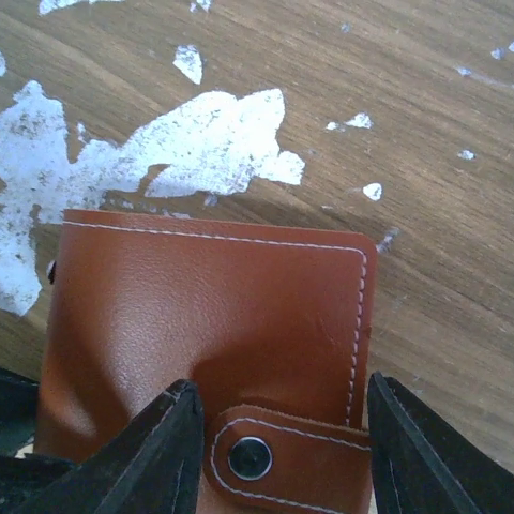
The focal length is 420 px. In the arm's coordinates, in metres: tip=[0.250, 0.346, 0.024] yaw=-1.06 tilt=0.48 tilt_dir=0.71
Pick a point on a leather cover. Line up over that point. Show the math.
Leather cover: at (252, 311)
Where the gripper would land: (285, 402)
Gap right in the image ≈ -0.007 m
Gap up in the image ≈ 0.021 m
Image right, in the arm's axes = (cos(yaw), sin(yaw)) = (cos(-1.06), sin(-1.06)) = (0.489, -0.872)
Image up, in the arm's axes = (-sin(yaw), cos(yaw)) = (0.872, 0.489)
Move = gap right * image right + gap up * image up = -0.007 * (0.489, -0.872) + 0.021 * (0.872, 0.489) = (0.015, 0.016) m
Goal = tip + move = (0.250, 0.346) + (0.015, 0.016) = (0.265, 0.362) m
Length of the move = sqrt(0.015^2 + 0.016^2) = 0.022 m
Lined up already (within 0.02 m)? 0.022 >= 0.02, so no
